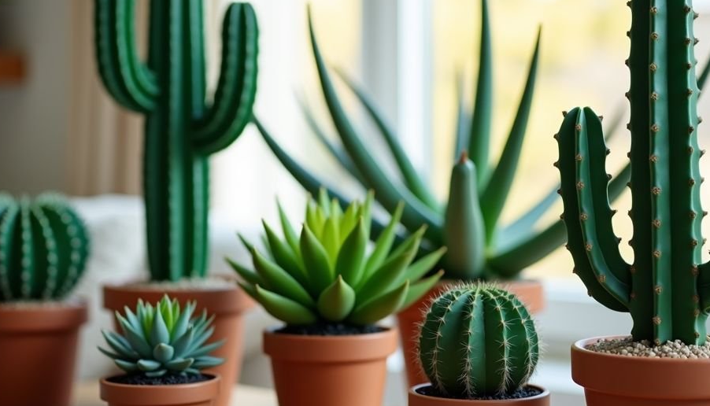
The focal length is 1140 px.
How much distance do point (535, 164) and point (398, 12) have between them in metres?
0.41

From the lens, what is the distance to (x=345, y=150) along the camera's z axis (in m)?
1.35

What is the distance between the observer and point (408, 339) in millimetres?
1321

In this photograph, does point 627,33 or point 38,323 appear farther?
point 38,323

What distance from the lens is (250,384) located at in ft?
6.67

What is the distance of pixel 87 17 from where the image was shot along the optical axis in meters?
2.71

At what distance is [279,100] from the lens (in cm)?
238

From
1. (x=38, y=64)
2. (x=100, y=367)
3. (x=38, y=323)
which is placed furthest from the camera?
(x=38, y=64)

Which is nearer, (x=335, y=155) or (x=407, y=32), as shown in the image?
(x=335, y=155)

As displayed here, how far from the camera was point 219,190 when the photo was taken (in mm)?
2413

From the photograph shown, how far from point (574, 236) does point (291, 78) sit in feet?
5.10

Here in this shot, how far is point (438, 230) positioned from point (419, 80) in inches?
40.9

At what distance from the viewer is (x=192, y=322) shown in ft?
3.93

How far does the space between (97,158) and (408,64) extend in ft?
2.64

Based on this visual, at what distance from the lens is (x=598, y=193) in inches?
36.3

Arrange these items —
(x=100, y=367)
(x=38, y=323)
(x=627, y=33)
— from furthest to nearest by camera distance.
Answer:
(x=100, y=367)
(x=38, y=323)
(x=627, y=33)

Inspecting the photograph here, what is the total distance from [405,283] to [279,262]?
141 millimetres

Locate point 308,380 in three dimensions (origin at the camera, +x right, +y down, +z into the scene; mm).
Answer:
(-48, 183, 1183)

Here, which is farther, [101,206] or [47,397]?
[101,206]

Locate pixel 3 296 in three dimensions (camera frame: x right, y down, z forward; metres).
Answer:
(-0.42, 0.11, 1.38)

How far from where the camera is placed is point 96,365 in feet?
6.52

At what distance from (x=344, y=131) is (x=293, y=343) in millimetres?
278

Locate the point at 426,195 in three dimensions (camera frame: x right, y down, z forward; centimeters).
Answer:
(9, -1, 140)
